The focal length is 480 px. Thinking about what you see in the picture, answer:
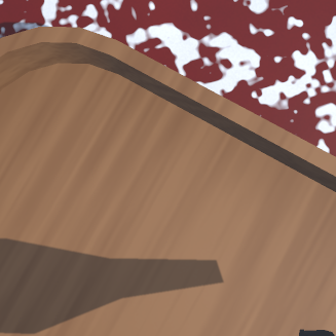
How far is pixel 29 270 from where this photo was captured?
0.514ft

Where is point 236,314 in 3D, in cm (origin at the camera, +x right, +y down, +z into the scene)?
(2.2, 4.7, 15.4)

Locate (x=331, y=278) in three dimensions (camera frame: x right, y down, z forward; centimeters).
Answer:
(5.1, 3.5, 15.4)

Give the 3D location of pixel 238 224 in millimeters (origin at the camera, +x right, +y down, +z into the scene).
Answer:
(23, 18, 156)

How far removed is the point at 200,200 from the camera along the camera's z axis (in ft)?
0.52

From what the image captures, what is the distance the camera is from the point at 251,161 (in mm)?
158

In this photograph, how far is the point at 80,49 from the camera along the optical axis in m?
0.15

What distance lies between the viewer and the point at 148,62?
14.1 centimetres

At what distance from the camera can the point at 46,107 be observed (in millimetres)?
162

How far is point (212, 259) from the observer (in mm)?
155

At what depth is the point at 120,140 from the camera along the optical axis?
160 mm

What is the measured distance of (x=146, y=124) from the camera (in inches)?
6.31
